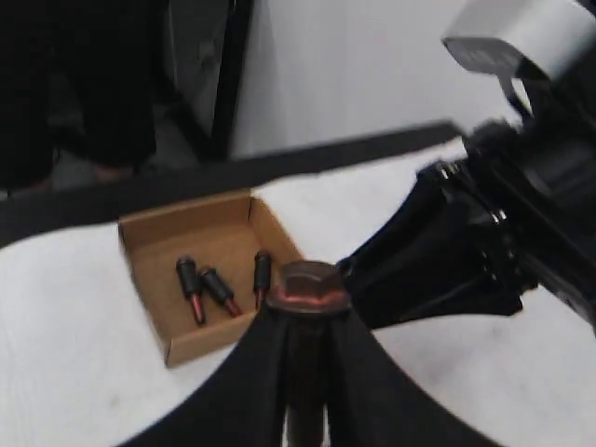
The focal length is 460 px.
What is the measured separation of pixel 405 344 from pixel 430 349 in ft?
0.091

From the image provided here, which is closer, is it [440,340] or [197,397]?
[197,397]

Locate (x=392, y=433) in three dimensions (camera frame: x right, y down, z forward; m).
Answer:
(0.013, 0.031, 0.063)

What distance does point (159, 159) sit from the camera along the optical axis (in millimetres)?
1759

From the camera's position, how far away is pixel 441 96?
35.22 inches

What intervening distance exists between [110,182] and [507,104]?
0.640 m

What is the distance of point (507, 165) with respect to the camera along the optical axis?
0.675 feet

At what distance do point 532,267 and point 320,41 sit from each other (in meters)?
1.060

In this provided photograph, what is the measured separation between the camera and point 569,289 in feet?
0.561

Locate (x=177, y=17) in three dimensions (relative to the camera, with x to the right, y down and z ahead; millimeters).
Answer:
(-456, -702, 1744)

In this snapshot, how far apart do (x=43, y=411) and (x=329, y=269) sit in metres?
0.351

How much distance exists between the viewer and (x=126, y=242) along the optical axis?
0.482 meters

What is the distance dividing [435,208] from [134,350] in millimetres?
309

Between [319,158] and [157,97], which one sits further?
[157,97]

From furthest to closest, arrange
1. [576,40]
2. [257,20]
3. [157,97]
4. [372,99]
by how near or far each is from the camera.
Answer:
[157,97] > [257,20] > [372,99] > [576,40]

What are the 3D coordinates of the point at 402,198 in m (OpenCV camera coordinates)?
(0.153, -0.007, 0.675)

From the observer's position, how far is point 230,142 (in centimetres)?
170.4

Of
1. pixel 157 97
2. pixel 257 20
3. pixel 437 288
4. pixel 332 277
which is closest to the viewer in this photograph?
pixel 332 277

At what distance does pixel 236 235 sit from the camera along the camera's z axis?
54.1 centimetres

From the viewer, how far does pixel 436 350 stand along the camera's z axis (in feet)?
1.593

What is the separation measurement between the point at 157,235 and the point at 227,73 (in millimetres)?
1069

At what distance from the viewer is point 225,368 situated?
0.083m

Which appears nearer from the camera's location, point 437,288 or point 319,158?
point 437,288
